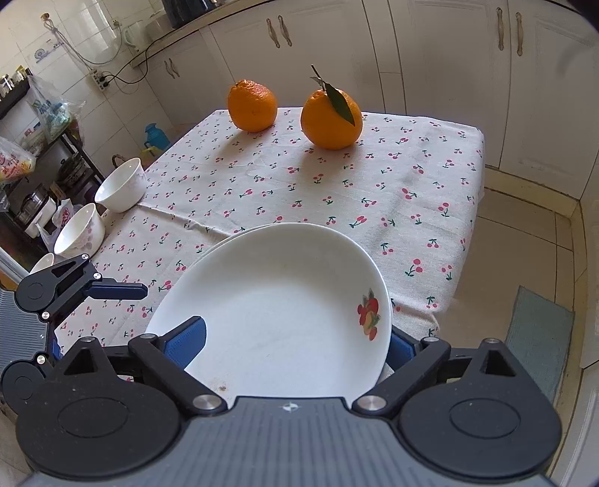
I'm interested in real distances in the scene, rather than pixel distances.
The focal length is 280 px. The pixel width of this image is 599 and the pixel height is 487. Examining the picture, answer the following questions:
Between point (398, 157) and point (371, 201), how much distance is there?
0.085 metres

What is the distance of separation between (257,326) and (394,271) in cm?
12.4

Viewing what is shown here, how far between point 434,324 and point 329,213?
6.02 inches

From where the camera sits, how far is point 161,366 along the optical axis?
7.2 centimetres

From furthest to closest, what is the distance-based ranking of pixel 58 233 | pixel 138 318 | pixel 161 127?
pixel 161 127
pixel 58 233
pixel 138 318

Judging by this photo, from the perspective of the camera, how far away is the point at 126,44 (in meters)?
1.217

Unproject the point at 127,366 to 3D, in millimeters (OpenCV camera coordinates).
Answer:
(-56, 37, 79)

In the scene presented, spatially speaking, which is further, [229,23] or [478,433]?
[229,23]

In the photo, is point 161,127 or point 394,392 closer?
point 394,392

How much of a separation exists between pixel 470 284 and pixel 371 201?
665 millimetres

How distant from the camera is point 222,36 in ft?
3.174

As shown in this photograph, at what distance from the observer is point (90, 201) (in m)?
1.361

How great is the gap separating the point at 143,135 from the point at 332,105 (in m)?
1.910

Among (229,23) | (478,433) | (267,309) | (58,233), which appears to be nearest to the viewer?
(478,433)

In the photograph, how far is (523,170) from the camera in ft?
2.357

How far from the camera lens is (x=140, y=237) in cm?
37.0

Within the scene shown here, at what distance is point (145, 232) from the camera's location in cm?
37.3

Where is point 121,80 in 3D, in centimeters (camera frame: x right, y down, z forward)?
(-115.1, -119.9, 134.7)

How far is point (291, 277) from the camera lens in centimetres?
18.1

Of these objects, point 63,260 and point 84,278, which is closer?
point 84,278

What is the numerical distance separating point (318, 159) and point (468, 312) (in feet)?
2.148

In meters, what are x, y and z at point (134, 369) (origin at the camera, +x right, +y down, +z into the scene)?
(-0.053, 0.038, 0.079)

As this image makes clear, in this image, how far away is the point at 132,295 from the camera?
0.219 metres
